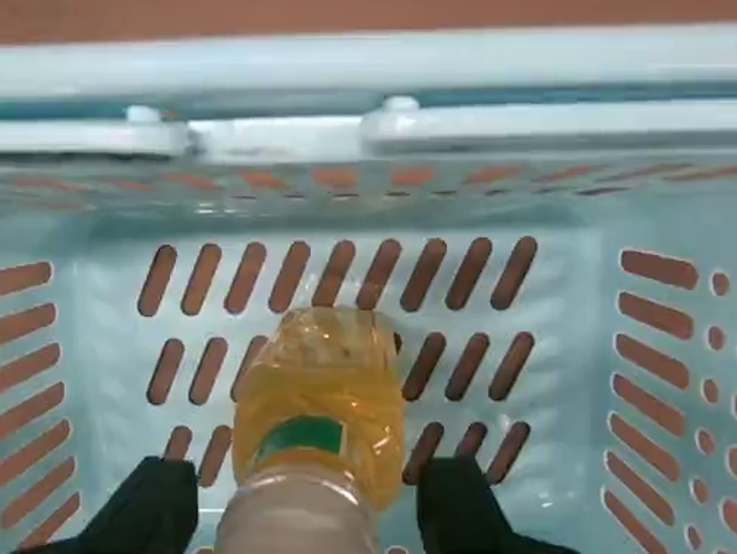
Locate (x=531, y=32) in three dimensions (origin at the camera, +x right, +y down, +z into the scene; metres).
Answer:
(0.026, -0.039, 0.092)

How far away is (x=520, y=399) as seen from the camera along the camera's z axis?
289mm

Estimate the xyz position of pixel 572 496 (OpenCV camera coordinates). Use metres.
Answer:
(0.106, 0.114, 0.294)

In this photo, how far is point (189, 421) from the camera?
11.39 inches

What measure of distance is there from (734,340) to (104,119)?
0.20 m

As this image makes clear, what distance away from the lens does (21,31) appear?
26.0 cm

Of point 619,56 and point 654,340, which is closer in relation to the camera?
point 619,56

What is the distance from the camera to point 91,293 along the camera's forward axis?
27.5cm

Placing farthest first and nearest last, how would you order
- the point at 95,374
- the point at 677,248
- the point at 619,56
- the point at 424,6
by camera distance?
the point at 95,374 → the point at 424,6 → the point at 677,248 → the point at 619,56

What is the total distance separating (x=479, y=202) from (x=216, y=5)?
0.15 metres

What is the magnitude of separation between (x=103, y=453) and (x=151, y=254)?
4.33 inches

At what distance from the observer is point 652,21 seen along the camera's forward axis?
26.4 centimetres

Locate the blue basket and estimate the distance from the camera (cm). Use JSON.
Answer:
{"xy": [314, 82], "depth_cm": 9.4}

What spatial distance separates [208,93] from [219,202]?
149 millimetres

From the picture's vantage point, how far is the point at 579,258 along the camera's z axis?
276 millimetres

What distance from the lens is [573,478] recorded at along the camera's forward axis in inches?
11.57

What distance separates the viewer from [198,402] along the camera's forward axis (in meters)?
0.29

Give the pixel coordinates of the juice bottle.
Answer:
[314,421]

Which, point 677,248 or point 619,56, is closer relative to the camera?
point 619,56
